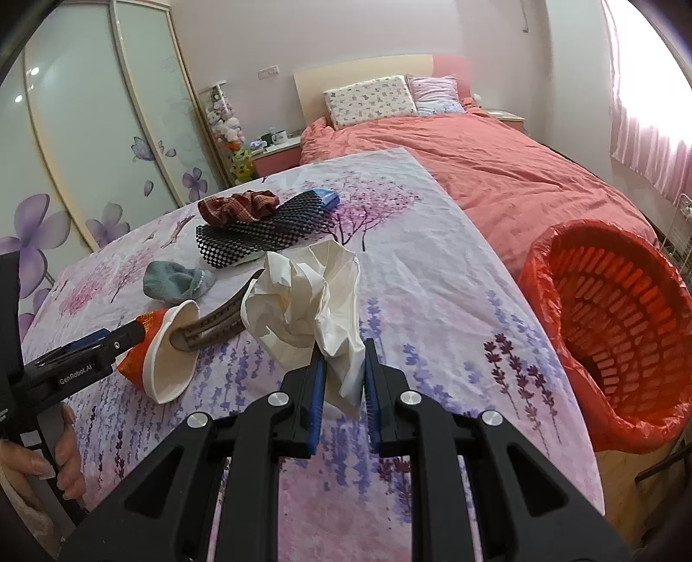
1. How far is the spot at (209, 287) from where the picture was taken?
25.7 cm
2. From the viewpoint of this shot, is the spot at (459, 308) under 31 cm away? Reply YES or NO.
YES
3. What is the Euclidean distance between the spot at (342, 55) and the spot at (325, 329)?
236.1 cm
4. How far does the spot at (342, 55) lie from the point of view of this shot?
157.3 cm
